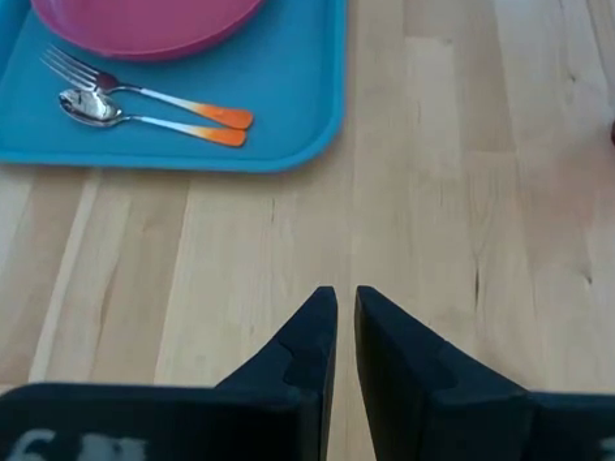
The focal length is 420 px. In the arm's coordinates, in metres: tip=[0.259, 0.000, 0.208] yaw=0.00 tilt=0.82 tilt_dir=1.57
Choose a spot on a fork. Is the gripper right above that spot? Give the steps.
Fork: at (84, 76)
Going straight down, the gripper lands at: (318, 393)
Error right in the image ≈ -0.222 m
Error up in the image ≈ 0.285 m
Image right, in the arm's axes = (cos(yaw), sin(yaw)) = (cos(0.00), sin(0.00)) = (1.000, 0.000)
Image up, in the arm's axes = (-sin(yaw), cos(yaw)) = (0.000, 1.000)
Move = error right × image right + error up × image up = -0.222 × (1.000, 0.000) + 0.285 × (0.000, 1.000) = (-0.222, 0.285) m
Target = tip + move = (0.259, 0.000) + (-0.222, 0.285) = (0.037, 0.285) m
Distance to move = √((-0.222)² + 0.285²) = 0.361 m
Lined up (within 0.02 m)? 0.361 ≥ 0.02, so no
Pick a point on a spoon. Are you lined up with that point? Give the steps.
Spoon: at (89, 107)
Going straight down, the gripper lands at: (318, 393)
Error right in the image ≈ -0.202 m
Error up in the image ≈ 0.236 m
Image right, in the arm's axes = (cos(yaw), sin(yaw)) = (cos(0.00), sin(0.00)) = (1.000, 0.000)
Image up, in the arm's axes = (-sin(yaw), cos(yaw)) = (0.000, 1.000)
Move = error right × image right + error up × image up = -0.202 × (1.000, 0.000) + 0.236 × (0.000, 1.000) = (-0.202, 0.236) m
Target = tip + move = (0.259, 0.000) + (-0.202, 0.236) = (0.057, 0.236) m
Distance to move = √((-0.202)² + 0.236²) = 0.311 m
Lined up (within 0.02 m)? 0.311 ≥ 0.02, so no
